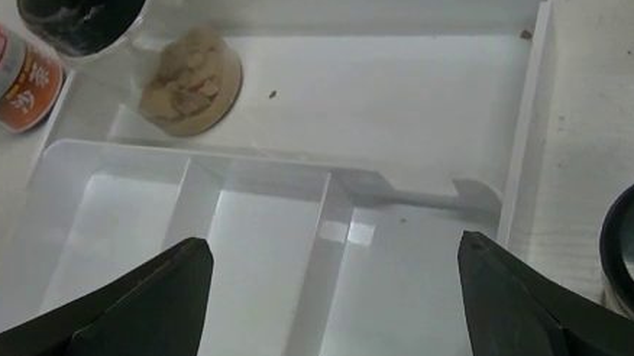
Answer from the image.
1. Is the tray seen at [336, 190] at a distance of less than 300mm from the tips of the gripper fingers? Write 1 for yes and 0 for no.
1
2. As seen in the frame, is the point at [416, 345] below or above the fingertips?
below
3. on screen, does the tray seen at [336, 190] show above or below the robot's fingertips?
above
